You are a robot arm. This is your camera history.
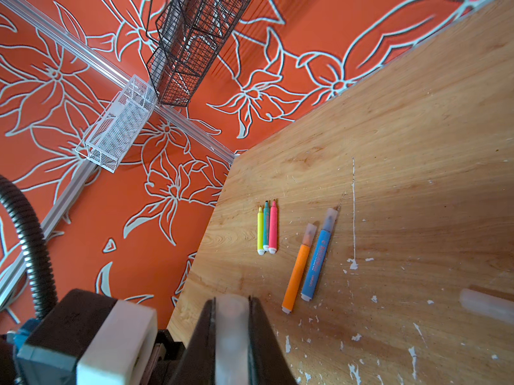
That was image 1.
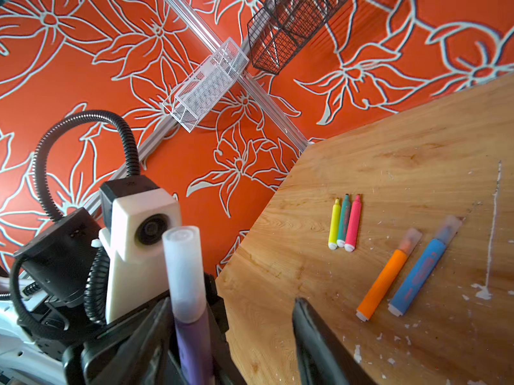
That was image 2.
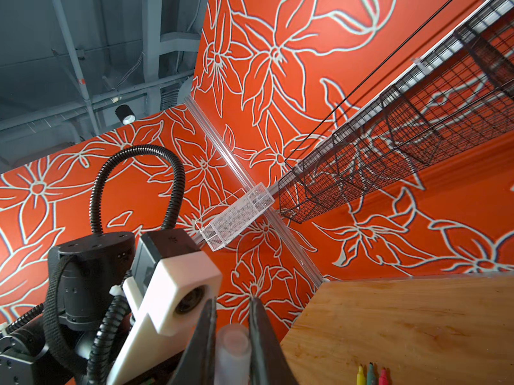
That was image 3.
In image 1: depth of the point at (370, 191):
0.332 m
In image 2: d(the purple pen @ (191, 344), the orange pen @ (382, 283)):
0.284 m
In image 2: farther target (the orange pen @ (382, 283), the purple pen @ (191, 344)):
the orange pen
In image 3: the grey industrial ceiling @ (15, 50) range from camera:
1.532 m
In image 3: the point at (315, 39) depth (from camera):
0.508 m
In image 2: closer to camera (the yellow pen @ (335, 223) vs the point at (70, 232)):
the point at (70, 232)
